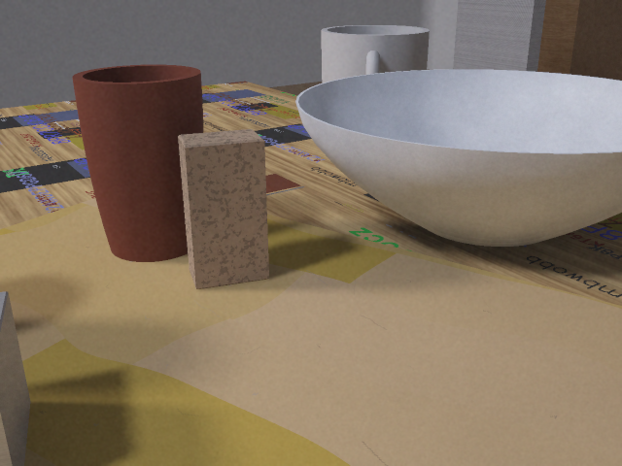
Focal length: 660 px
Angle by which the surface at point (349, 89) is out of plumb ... 18 degrees
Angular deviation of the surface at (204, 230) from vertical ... 0 degrees
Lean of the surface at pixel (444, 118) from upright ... 45 degrees
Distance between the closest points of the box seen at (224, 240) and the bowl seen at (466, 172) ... 1 inch
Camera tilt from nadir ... 68 degrees
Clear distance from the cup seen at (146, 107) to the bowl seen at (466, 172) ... 2 inches
